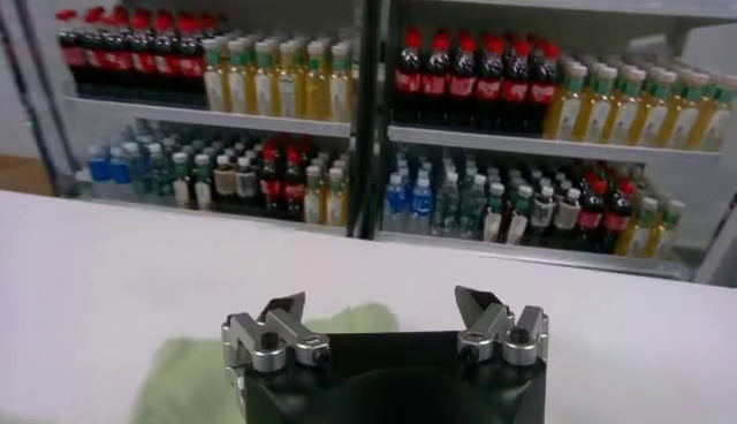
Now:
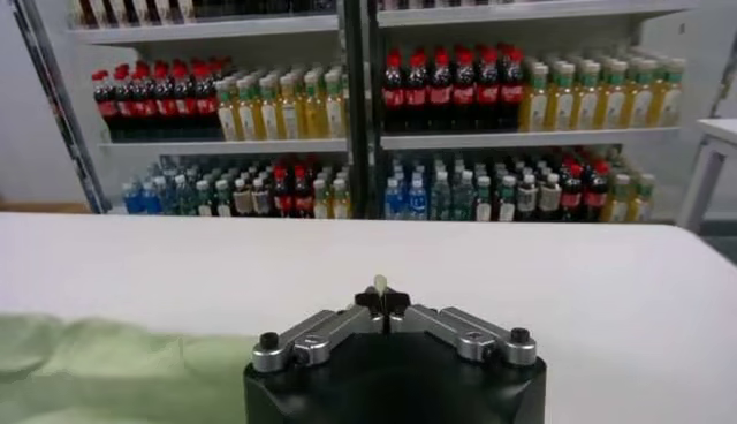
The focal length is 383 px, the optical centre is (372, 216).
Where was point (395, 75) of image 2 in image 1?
[413, 57]
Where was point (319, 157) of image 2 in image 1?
[316, 141]
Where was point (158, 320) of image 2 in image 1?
[47, 400]
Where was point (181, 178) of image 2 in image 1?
[156, 146]
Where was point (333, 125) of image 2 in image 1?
[336, 106]
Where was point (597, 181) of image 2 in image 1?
[621, 202]
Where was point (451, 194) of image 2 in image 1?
[460, 198]
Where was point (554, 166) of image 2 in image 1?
[574, 180]
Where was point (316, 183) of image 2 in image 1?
[309, 170]
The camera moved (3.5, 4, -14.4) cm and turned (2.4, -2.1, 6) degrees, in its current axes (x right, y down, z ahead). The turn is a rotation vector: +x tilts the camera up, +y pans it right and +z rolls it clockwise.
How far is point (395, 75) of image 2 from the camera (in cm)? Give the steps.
Match in image 1: (413, 57)
Lens distortion: small
With the camera's turn undone = (413, 57) rotated by (-2.4, 2.1, -6) degrees = (411, 71)
Shift in x = 411 - 395 = 16 px
Pixels from centre = 411 - 372 = 39 px
Depth = (focal length · move right - pixels from centre · move ahead) / shift = (383 · 3.5 - 39 · (-14.4)) / 16 = (1340.5 - (-561.6)) / 16 = 1902.1 / 16 = 118.9 cm
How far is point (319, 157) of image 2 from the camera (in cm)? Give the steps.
Match in image 1: (316, 141)
Lens distortion: small
With the camera's turn undone = (316, 141) rotated by (-2.4, 2.1, -6) degrees = (324, 163)
Shift in y = 163 - 157 = 6 px, too small to triangulate
Estimated depth ≈ 150.2 cm
